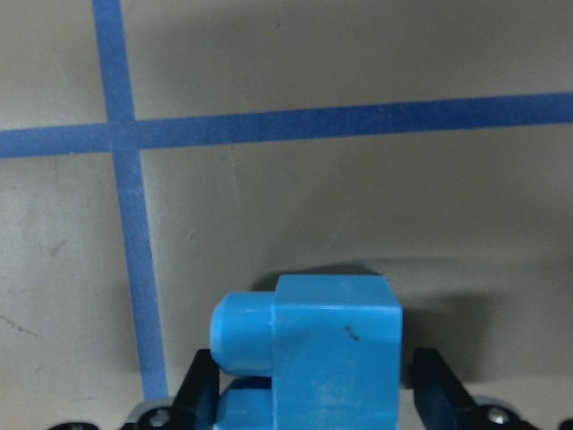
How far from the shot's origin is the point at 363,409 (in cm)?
12.2

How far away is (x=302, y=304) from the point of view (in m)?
0.120

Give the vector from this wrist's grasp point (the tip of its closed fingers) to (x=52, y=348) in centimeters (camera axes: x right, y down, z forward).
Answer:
(-10.5, -0.6, 0.2)

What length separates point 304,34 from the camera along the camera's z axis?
13.8cm

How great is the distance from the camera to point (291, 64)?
14.0 centimetres

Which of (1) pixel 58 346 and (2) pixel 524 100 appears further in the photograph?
(1) pixel 58 346

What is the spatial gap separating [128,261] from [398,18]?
0.417 feet

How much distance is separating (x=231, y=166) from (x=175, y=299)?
0.179 ft

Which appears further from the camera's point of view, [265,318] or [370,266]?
[370,266]

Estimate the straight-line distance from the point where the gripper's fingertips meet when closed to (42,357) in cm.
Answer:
10.9

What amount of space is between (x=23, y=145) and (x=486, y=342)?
18.3cm

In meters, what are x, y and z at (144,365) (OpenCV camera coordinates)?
(-0.056, 0.057, 0.161)

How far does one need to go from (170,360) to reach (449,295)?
0.107 meters

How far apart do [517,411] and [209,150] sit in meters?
0.150

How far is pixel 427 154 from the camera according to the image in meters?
0.142

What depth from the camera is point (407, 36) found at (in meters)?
0.137

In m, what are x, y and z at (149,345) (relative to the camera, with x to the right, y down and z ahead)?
(-0.054, 0.049, 0.159)

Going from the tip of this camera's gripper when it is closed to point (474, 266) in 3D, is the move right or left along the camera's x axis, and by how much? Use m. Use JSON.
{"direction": "right", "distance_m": 0.053}

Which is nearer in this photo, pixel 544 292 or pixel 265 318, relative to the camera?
pixel 265 318

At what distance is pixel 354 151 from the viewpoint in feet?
0.471

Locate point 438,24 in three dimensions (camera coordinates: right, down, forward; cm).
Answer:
(4.9, -6.3, 13.6)

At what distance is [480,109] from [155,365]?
15.0 centimetres

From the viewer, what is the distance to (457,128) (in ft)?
0.460

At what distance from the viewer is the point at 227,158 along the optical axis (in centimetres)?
14.6
